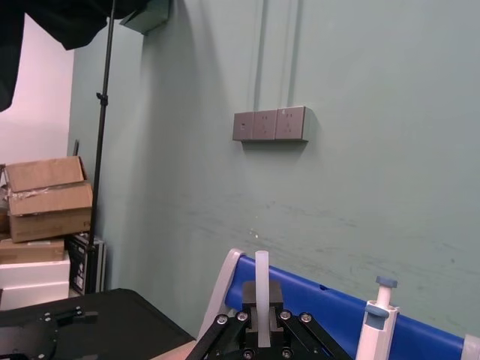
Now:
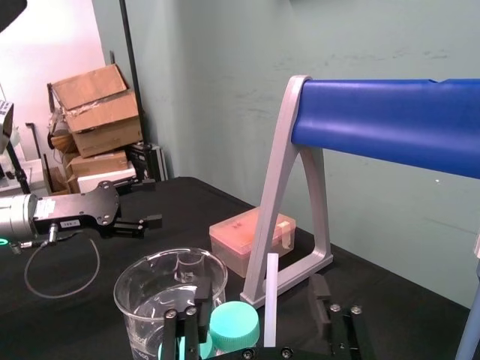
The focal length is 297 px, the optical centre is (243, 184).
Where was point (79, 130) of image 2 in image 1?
[19, 214]
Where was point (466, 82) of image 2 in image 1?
[340, 295]
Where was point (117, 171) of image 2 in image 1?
[49, 261]
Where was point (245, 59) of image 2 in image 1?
[202, 184]
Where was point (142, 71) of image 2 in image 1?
[104, 166]
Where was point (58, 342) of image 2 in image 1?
out of view
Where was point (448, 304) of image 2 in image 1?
out of view
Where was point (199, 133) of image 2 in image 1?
[147, 237]
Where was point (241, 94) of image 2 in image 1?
[194, 212]
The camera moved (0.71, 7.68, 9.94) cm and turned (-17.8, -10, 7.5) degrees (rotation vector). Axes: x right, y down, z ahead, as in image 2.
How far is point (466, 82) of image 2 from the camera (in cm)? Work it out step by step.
Same point in image 1: (340, 295)
Lens distortion: small
With the camera's turn undone = (340, 295) rotated by (17.8, 10, -7.5) degrees = (402, 186)
Disparity in y = 186 − 82 = 104 px
Pixels from centre = 186 − 184 = 2 px
Depth = (focal length × move down − pixels from centre × move ahead) ÷ disparity = (297 × 7.68 − 2 × 9.94) ÷ 104 = (2280.96 − 19.88) ÷ 104 = 2261.08 ÷ 104 = 21.7 cm
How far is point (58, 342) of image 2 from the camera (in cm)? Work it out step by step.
Same point in image 1: out of view, so can't triangulate
Depth ≈ 34.0 cm
